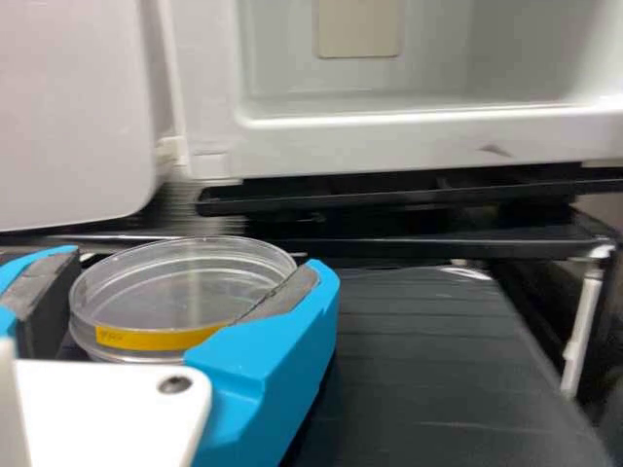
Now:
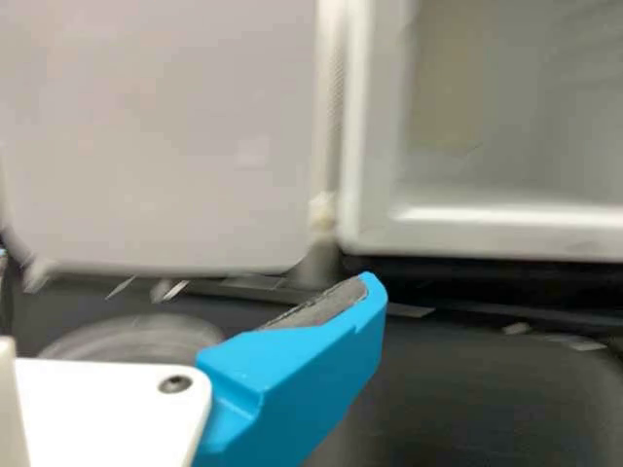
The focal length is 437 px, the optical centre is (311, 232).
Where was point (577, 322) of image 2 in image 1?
[472, 250]
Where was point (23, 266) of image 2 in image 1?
out of view
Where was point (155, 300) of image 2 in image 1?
out of view
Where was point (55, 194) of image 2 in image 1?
out of view
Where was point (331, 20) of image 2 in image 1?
out of view
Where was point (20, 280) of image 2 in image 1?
out of view
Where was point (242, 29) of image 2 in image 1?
out of view
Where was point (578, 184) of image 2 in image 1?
[501, 88]
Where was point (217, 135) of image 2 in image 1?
out of view
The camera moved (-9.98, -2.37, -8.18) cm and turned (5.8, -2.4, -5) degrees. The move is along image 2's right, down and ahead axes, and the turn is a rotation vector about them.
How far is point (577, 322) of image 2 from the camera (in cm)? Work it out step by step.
Same point in image 1: (472, 250)
Lens distortion: small
With the camera's turn undone = (472, 250) rotated by (-5.8, 2.4, 5) degrees = (491, 311)
Disparity in x = 491 − 577 = -86 px
Pixels from centre = 491 − 311 = 180 px
Depth = (focal length × move right − pixels from centre × move ahead) / disparity = (437 × (-9.98) − 180 × (-8.18)) / (-86) = (-4361.26 − (-1472.4)) / (-86) = -2888.86 / (-86) = 33.6 cm
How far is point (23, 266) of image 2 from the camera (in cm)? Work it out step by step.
Same point in image 1: out of view, so can't triangulate
Depth by eye ≈ 41.6 cm
